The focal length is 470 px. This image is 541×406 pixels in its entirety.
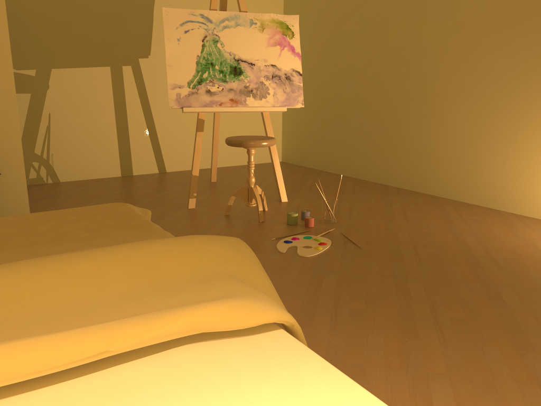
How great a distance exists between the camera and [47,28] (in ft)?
13.7

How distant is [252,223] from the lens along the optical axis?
3.14m

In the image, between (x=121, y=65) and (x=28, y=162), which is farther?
(x=121, y=65)

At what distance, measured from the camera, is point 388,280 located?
7.23ft

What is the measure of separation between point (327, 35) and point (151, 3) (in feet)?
5.89

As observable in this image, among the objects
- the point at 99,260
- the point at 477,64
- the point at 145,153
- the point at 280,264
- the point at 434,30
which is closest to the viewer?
the point at 99,260

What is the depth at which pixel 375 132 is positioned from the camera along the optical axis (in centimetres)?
448

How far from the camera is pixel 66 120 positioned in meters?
4.40

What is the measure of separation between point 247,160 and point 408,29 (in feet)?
7.71

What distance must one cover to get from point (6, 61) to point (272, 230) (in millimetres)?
1931

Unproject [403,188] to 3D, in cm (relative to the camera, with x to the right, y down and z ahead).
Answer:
(121, -13, 428)

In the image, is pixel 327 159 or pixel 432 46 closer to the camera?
pixel 432 46

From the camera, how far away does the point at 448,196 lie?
3888 mm

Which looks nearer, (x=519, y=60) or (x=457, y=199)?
(x=519, y=60)

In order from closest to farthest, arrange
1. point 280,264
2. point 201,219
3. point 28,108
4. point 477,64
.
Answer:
point 280,264 < point 201,219 < point 477,64 < point 28,108

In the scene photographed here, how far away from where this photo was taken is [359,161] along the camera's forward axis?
185 inches

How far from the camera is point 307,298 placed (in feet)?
6.59

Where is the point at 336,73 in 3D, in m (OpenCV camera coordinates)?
(0.68, -1.34, 4.83)

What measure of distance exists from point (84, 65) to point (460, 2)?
10.8 feet

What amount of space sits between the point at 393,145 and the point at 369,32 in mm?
1090

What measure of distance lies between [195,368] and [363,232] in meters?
2.23

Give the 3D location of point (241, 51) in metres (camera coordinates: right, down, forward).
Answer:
(-0.22, -1.14, 3.54)

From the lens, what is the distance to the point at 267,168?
5302 millimetres
